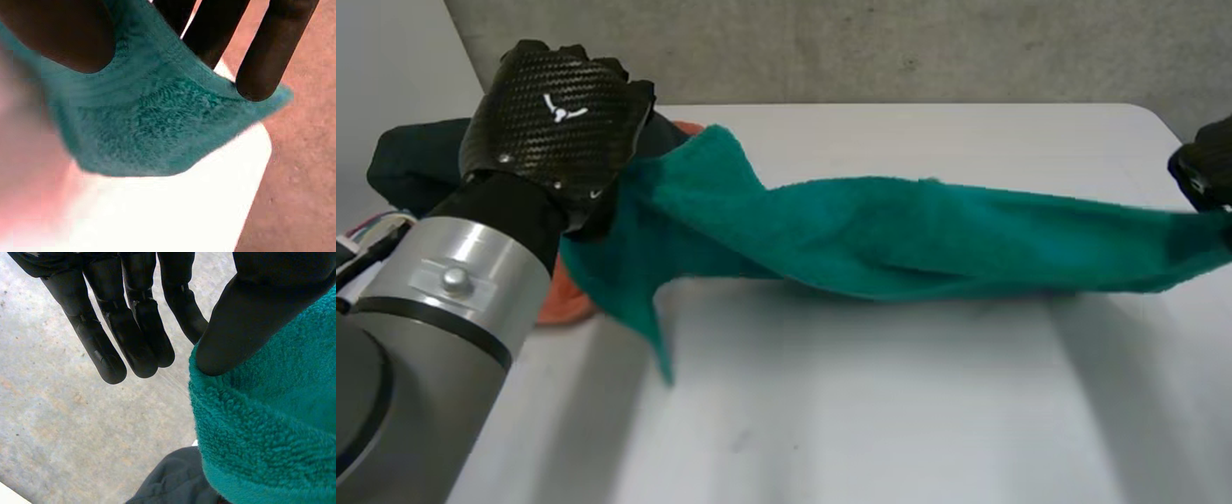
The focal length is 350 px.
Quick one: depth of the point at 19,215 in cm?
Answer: 31.2
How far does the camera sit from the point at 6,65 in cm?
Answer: 34.8
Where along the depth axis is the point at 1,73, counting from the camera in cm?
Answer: 34.1
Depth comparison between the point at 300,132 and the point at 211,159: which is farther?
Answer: point at 300,132
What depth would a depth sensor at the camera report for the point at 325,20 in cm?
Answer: 64.6
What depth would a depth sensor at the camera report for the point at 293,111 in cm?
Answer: 75.4
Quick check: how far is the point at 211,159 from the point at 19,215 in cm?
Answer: 33.0
